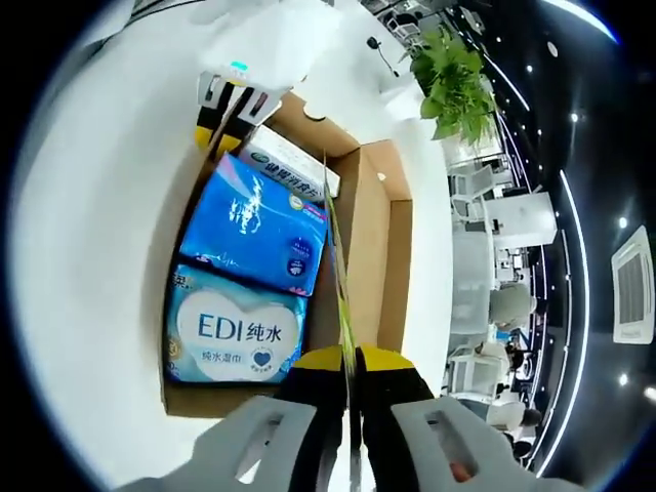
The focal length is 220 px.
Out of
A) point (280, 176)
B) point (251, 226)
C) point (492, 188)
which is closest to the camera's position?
point (251, 226)

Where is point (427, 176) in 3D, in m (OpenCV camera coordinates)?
(0.306, -0.257, 0.696)

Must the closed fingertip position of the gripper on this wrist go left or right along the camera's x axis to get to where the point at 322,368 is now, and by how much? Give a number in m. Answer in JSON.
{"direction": "left", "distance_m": 0.019}

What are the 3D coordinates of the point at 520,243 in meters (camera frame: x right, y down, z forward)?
(4.099, -0.131, 3.724)

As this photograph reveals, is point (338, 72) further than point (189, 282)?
Yes

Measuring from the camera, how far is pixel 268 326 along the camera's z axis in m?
0.17

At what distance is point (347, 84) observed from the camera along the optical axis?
41.0cm

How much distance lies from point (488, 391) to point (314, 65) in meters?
2.52

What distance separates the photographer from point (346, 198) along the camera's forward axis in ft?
0.78

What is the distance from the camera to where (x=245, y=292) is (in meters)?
0.17

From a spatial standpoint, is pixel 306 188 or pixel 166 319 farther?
pixel 306 188

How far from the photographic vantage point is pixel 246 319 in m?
0.16

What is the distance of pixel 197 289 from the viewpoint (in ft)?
0.45

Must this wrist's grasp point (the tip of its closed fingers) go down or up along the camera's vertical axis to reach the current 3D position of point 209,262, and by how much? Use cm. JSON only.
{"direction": "up", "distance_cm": 4.4}

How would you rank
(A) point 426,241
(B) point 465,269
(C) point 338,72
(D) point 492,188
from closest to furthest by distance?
(C) point 338,72
(A) point 426,241
(B) point 465,269
(D) point 492,188

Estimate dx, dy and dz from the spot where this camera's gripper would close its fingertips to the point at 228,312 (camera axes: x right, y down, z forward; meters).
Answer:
(-0.100, -0.006, 0.020)

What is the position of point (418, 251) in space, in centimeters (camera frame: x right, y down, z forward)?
(20.5, 0.7, 55.0)

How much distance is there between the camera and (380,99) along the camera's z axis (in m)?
0.52

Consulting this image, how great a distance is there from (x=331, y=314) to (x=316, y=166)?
15.7cm

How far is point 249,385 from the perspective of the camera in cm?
15.1

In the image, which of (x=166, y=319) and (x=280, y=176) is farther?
(x=280, y=176)

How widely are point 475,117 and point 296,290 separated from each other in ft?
1.89

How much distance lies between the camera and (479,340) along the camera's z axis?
6.182 feet

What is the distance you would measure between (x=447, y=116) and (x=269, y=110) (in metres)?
0.52

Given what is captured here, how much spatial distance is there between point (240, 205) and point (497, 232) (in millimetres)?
5181

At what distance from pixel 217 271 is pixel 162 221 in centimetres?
8.4

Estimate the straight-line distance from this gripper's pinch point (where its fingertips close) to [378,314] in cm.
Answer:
20.2
